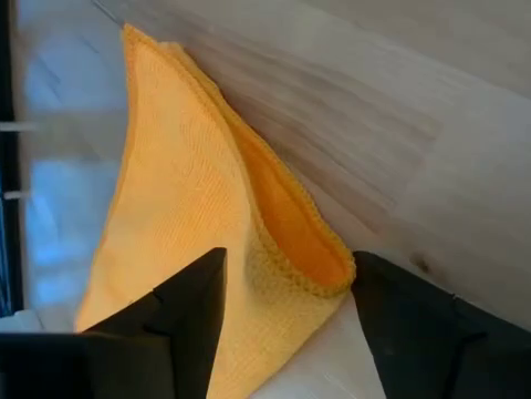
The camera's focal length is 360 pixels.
**What's the left-right and up-down distance between where the gripper is pointing and the towel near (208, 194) (meters)? No need to be exact. Count right and down as positive.**
(-0.03, -0.01)

**Along the gripper's axis, how far is the towel ahead of the jaws (meters)? No need to be exact.**
0.05

